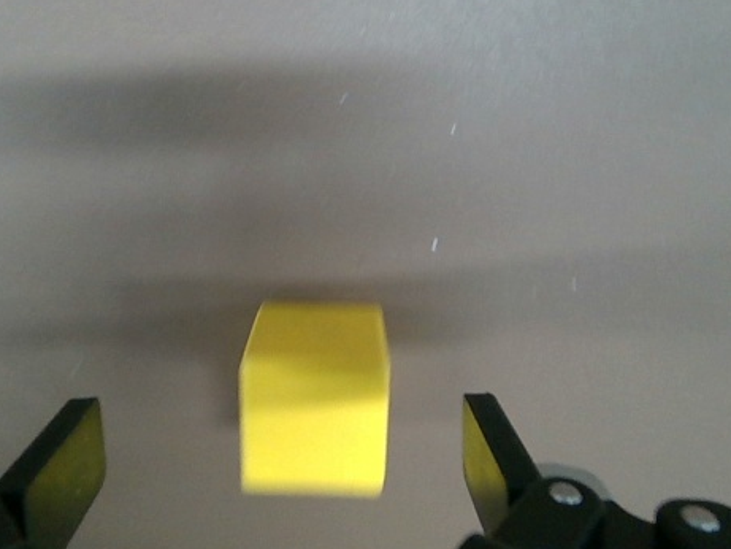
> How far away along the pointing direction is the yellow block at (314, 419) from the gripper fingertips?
0.04 metres
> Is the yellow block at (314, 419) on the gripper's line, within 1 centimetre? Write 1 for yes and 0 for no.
0
